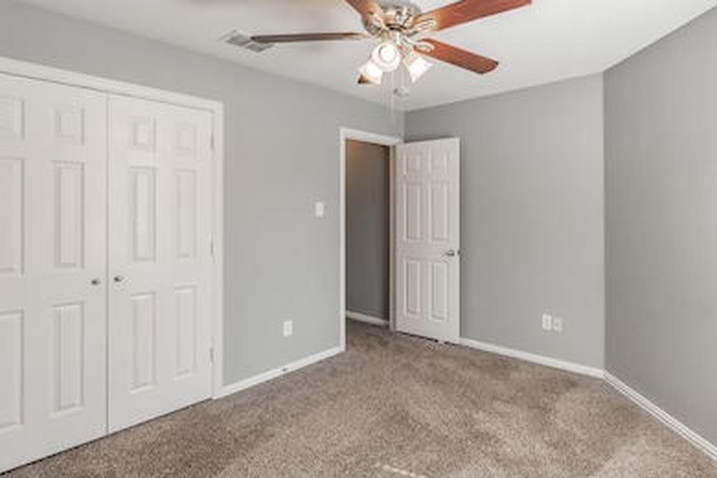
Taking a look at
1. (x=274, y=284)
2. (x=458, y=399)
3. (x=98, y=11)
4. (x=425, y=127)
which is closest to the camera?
(x=98, y=11)

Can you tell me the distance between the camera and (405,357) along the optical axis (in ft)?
12.4

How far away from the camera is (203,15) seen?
94.1 inches

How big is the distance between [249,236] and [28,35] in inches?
63.4

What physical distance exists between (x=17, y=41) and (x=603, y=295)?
12.8ft

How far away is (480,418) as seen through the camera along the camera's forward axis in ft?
8.68

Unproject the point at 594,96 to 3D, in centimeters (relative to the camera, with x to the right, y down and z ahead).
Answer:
(184, -110, 298)

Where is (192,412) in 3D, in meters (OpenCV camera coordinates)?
(-1.00, 1.09, 3.00)

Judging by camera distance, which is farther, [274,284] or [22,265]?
[274,284]

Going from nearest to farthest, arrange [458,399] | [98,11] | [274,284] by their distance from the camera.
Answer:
[98,11]
[458,399]
[274,284]

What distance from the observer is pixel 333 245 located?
3.85 metres

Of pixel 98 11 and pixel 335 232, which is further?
pixel 335 232

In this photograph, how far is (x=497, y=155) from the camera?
3.63m

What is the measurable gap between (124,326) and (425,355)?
7.40 feet

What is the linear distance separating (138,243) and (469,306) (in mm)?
2679

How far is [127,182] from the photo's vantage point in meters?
2.77

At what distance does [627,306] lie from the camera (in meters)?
2.74

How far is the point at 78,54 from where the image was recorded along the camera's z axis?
2.55 m

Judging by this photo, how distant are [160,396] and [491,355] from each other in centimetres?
251

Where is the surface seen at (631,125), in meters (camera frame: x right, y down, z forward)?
(1.87, -0.77, 2.60)

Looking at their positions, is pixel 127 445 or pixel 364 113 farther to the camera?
pixel 364 113

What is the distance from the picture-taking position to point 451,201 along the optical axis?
3.89m

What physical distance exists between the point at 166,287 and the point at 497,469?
223 cm
